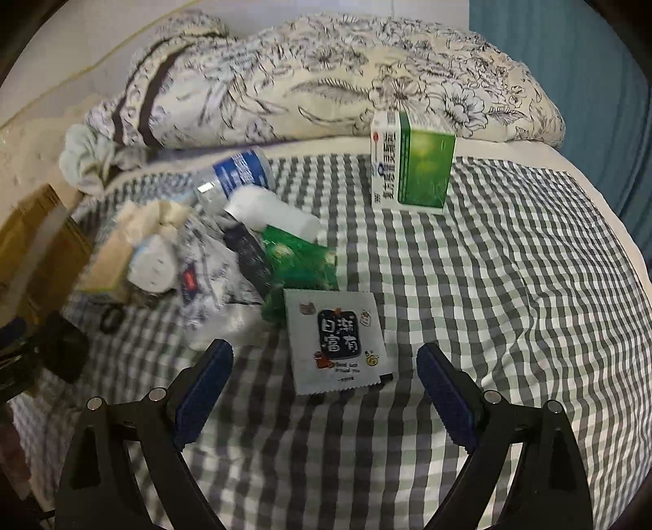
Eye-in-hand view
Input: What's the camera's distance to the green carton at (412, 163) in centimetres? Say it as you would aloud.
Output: Twenty centimetres
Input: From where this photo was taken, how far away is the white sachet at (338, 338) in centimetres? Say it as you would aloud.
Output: Fifteen centimetres
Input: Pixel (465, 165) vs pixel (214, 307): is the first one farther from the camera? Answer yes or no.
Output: Yes
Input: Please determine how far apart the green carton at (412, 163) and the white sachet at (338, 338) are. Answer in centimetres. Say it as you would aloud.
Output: Seventeen centimetres
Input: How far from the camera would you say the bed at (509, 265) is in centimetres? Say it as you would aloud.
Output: Nineteen centimetres
